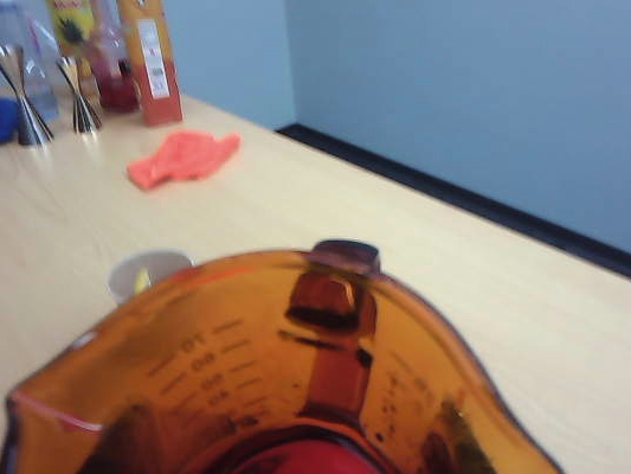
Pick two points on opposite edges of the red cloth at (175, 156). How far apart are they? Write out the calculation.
Physical size ≈ 18.1 cm
Opposite edges: (126, 167), (240, 143)
Size in the image = √((240 - 126)² + (167 - 143)²) = 116 px
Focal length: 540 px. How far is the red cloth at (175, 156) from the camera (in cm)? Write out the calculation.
Depth = focal length × physical size / size in the image = 540 × 18.1 / 116 = 84.3 cm
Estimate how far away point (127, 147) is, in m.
0.94
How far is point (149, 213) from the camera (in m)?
0.74
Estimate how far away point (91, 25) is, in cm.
111.7
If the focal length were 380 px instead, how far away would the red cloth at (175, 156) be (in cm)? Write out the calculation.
Depth = focal length × physical size / size in the image = 380 × 18.1 / 116 = 59.3 cm
